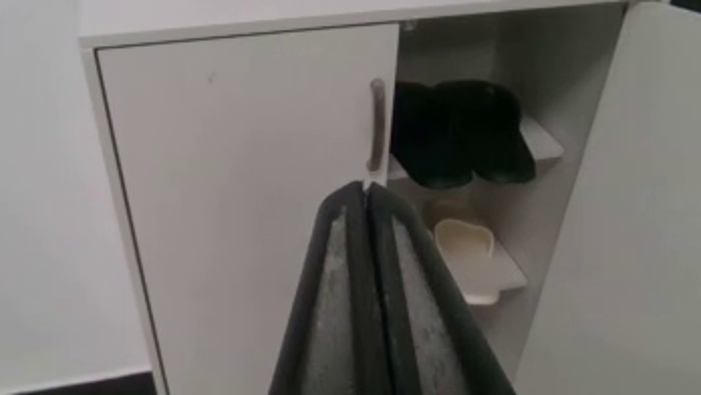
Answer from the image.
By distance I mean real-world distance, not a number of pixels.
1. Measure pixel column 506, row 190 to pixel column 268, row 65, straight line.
Approximately 0.483 m.
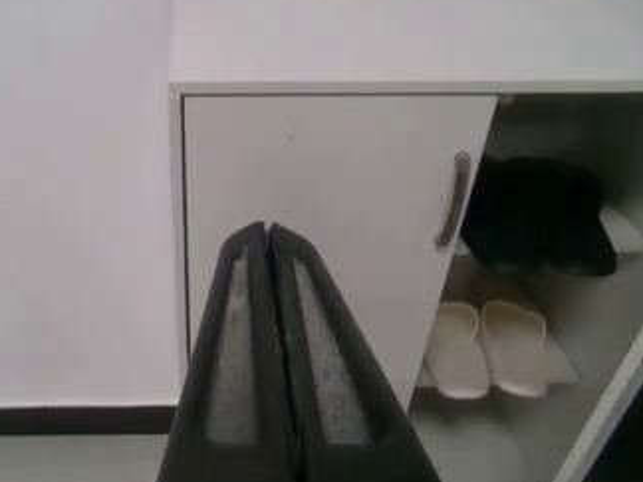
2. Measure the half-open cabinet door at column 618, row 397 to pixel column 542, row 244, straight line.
Approximately 0.209 m.
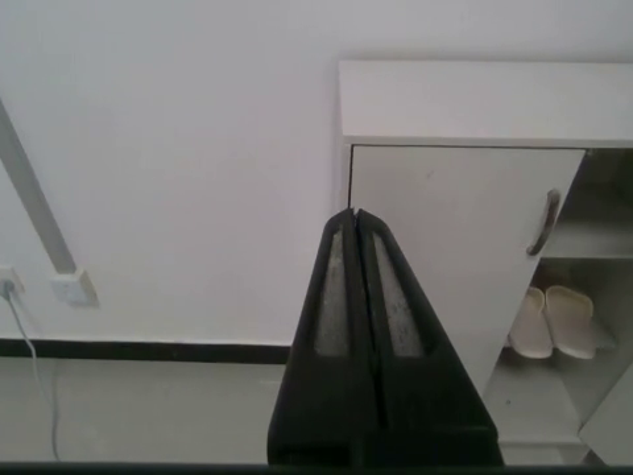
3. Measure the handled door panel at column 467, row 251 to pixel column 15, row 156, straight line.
Approximately 0.747 m.
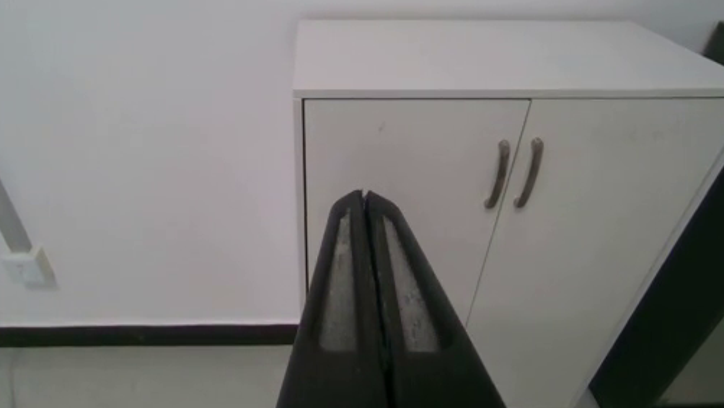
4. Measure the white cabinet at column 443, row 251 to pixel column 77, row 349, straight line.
Approximately 0.928 m.
